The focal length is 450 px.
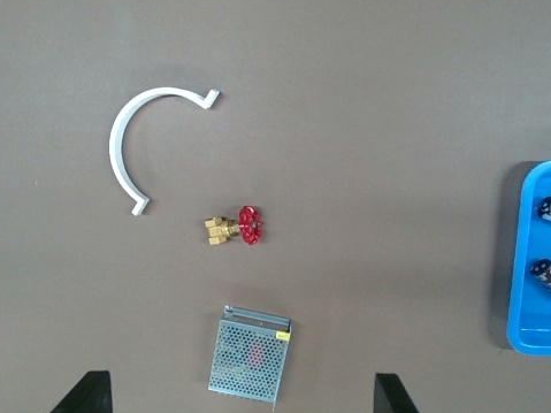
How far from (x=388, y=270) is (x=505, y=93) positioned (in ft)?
0.909

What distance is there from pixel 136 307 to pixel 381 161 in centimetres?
40.8

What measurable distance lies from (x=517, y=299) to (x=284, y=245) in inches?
12.44

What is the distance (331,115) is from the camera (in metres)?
0.598

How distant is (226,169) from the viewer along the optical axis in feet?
2.016

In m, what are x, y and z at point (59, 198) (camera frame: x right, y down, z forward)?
(-0.308, -0.011, 0.631)

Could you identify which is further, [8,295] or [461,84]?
[8,295]

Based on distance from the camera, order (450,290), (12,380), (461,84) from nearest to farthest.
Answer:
(461,84) → (450,290) → (12,380)

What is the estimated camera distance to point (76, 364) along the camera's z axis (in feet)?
2.188

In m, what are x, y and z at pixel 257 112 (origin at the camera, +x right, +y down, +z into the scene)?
(-0.025, -0.125, 0.602)

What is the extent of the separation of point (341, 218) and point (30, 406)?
22.38 inches

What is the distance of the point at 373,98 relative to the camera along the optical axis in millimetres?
593

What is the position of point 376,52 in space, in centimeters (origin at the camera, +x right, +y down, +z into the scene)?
(13.0, -19.8, 58.5)

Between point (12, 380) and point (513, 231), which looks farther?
point (12, 380)

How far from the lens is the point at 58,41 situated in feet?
1.973

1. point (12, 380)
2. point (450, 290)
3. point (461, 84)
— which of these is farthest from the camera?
point (12, 380)

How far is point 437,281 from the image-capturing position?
0.622 metres

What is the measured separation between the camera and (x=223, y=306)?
64.2 centimetres

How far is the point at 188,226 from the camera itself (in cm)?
62.8

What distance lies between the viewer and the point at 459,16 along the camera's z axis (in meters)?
0.574

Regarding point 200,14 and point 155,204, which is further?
point 155,204

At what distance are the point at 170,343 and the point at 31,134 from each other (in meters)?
0.358

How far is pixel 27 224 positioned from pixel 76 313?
0.148m
